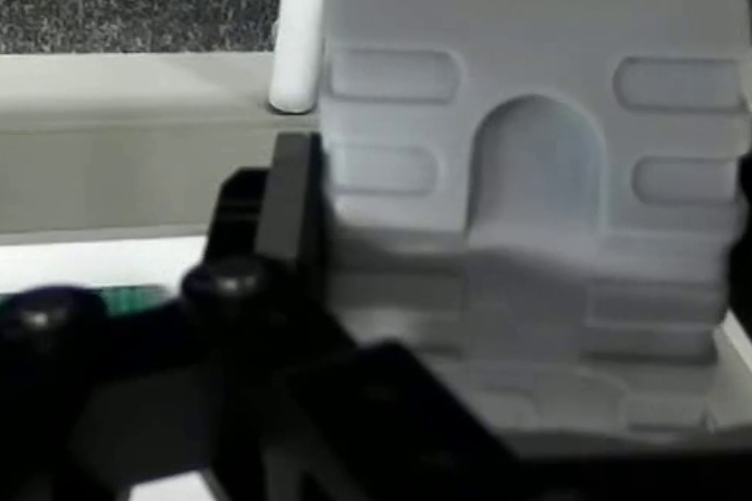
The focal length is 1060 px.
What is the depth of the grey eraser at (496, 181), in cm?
15.5
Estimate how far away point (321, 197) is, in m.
0.159
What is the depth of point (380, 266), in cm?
16.0
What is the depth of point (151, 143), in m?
0.879
